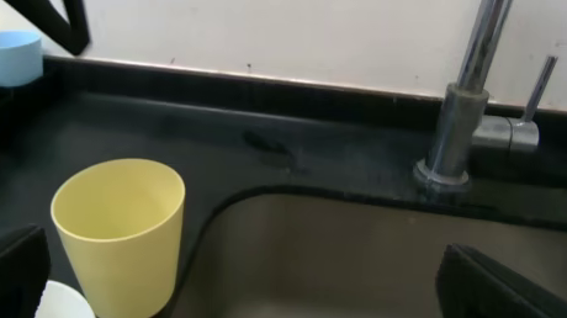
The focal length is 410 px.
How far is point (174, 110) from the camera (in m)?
0.517
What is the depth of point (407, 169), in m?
0.417
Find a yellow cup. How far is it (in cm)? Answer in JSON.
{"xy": [117, 203], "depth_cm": 27.5}
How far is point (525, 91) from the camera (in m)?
0.463
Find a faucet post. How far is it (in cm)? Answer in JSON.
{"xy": [440, 170], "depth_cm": 39.6}
